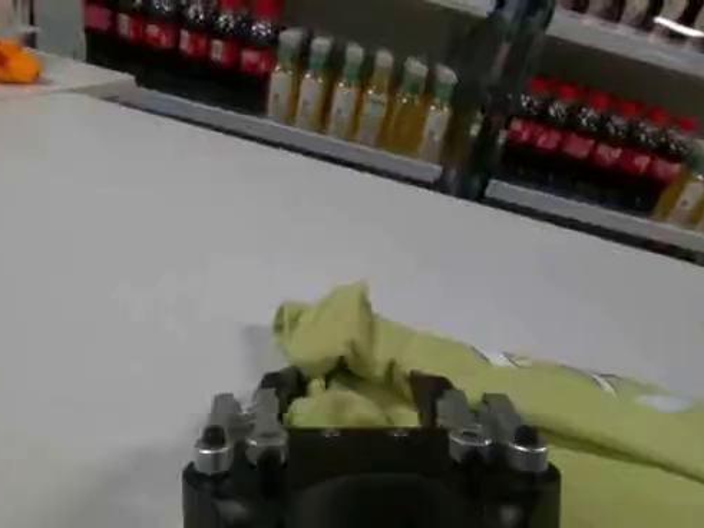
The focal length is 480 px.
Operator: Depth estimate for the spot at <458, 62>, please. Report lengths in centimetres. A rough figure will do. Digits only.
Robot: 118
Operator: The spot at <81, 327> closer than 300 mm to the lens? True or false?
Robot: true
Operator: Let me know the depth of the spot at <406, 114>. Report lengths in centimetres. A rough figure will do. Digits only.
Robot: 109
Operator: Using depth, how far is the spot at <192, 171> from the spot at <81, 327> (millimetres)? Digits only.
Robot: 267
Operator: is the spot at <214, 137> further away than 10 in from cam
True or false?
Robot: true
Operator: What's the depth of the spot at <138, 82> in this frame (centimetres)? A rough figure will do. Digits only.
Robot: 105
